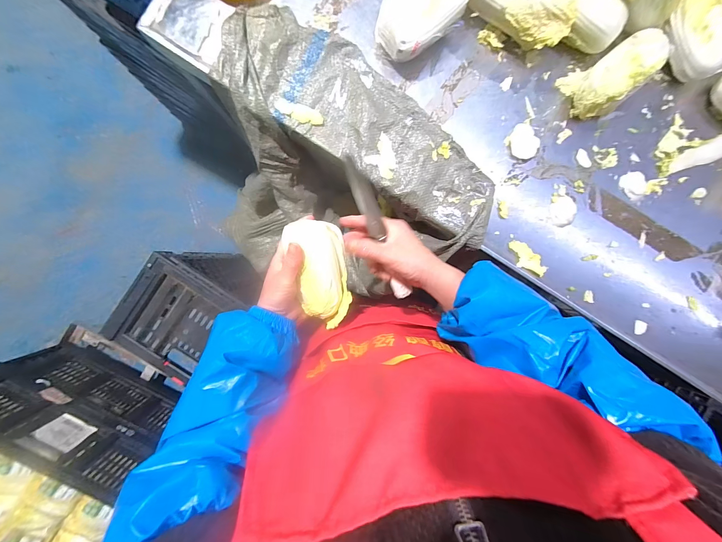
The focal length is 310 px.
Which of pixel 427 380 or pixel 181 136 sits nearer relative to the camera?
pixel 427 380

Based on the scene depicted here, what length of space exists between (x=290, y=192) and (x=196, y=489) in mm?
481

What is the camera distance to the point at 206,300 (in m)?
0.674

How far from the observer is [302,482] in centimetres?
18.8

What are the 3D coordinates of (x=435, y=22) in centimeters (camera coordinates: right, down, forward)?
(10.3, -34.2, 42.0)

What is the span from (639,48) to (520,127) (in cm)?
16.9

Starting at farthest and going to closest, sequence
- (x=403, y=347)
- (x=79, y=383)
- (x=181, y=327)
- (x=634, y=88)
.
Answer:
(x=79, y=383), (x=181, y=327), (x=634, y=88), (x=403, y=347)

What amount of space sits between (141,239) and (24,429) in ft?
2.169

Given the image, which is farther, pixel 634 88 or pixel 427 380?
pixel 634 88

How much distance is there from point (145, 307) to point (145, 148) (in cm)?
76.1

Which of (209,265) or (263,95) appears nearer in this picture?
(263,95)

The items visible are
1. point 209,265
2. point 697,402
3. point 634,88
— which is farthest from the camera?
point 209,265

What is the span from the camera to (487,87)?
480 millimetres

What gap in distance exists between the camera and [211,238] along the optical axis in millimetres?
1216

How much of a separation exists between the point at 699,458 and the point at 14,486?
130.9 cm

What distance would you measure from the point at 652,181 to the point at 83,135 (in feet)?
5.388

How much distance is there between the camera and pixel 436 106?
47.8cm

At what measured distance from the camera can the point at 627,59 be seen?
42.7 cm

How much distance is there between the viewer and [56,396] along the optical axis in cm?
87.5

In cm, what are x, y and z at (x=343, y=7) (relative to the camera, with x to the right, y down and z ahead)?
(-2.6, -39.6, 45.9)

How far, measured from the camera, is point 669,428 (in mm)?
234

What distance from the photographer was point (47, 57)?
1.035 meters

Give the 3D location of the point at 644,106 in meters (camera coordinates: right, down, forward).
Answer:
(0.454, -0.264, 0.489)
